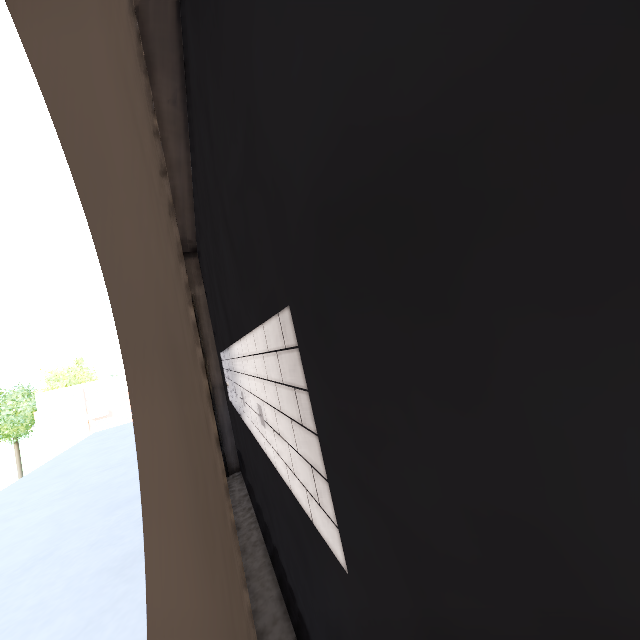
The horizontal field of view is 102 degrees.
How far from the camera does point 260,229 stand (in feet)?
1.681

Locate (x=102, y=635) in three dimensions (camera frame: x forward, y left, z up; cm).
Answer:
(135.3, 115.3, -167.2)

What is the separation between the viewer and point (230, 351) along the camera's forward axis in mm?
1493

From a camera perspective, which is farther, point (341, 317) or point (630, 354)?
point (341, 317)

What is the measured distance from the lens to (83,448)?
5865 mm

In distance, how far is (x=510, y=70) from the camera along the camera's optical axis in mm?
116

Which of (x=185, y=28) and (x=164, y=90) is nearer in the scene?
(x=185, y=28)

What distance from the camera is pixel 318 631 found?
0.680 metres

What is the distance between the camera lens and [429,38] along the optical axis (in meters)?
0.146

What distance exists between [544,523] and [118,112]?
0.736ft

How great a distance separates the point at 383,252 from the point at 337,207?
0.083 meters

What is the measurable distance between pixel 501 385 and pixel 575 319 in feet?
0.165

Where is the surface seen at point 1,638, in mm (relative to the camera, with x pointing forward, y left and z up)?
(1471, 1836, -1836)

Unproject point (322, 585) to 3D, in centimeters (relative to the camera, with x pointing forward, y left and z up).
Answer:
(56.2, -0.5, -58.5)

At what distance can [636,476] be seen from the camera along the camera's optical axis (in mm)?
102

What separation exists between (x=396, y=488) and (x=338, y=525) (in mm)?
234

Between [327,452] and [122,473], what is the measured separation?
4.804 m

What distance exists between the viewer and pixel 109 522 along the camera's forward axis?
245.1 centimetres

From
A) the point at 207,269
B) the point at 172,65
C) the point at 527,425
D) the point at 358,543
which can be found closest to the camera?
the point at 527,425

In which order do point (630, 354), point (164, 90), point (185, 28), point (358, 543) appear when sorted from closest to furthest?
point (630, 354)
point (358, 543)
point (185, 28)
point (164, 90)

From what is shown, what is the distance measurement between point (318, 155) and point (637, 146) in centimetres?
24.4

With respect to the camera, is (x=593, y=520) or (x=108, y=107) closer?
(x=108, y=107)

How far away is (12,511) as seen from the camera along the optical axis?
3.228 meters
